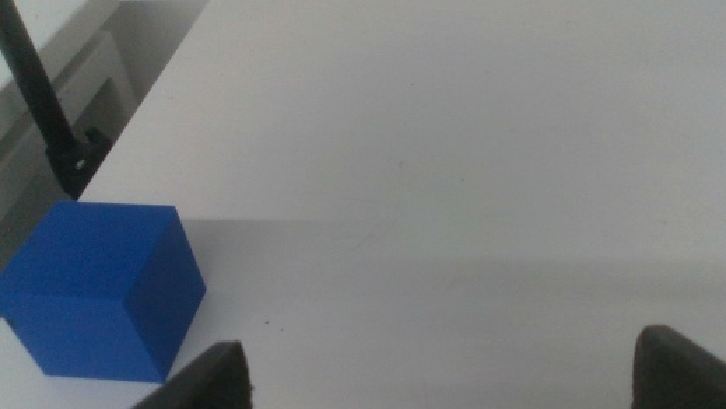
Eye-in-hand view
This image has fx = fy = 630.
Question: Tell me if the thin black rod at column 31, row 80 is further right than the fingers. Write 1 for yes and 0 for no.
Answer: 0

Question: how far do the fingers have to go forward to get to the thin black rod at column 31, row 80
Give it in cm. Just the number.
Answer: 30.2

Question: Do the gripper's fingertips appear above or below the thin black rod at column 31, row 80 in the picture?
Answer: below

